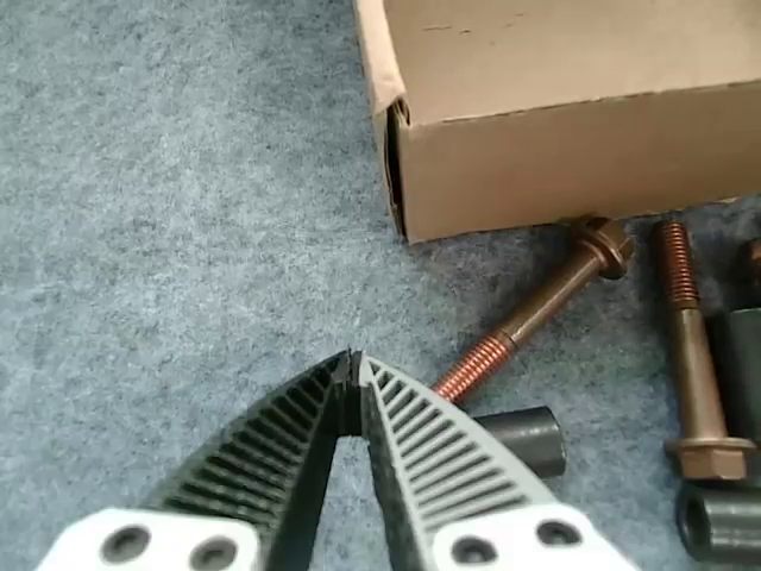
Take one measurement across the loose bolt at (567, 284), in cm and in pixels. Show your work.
Physical span: about 5.6 cm
Edge pixels: (486, 378), (620, 225)
Apparent span = sqrt((620 - 486)^2 + (378 - 225)^2) = 203 px
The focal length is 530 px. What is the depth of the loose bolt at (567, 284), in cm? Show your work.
Depth = focal length * physical span / apparent span = 530 * 5.6 / 203 = 14.6 cm
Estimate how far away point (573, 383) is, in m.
0.146
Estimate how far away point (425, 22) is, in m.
0.193
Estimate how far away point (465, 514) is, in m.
0.079
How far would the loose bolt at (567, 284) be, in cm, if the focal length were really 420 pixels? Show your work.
Depth = focal length * physical span / apparent span = 420 * 5.6 / 203 = 11.6 cm
